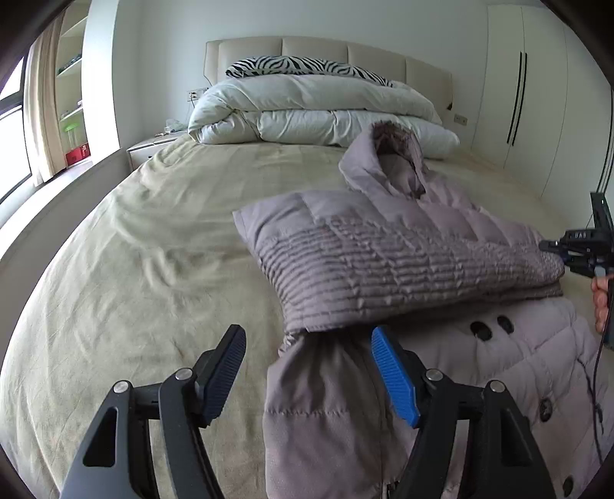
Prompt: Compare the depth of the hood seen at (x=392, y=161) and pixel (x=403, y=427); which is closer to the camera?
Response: pixel (x=403, y=427)

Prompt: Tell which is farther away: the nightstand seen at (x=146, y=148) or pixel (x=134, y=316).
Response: the nightstand seen at (x=146, y=148)

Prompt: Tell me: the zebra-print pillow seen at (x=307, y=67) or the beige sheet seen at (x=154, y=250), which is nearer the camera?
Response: the beige sheet

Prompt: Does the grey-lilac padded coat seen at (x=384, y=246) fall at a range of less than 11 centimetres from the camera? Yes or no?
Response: no

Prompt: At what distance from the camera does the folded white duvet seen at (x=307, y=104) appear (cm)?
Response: 63.2 centimetres

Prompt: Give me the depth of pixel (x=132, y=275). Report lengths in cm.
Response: 21.8 centimetres

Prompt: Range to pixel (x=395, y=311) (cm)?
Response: 15.1 centimetres

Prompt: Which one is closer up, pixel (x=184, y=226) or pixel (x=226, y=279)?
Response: pixel (x=226, y=279)

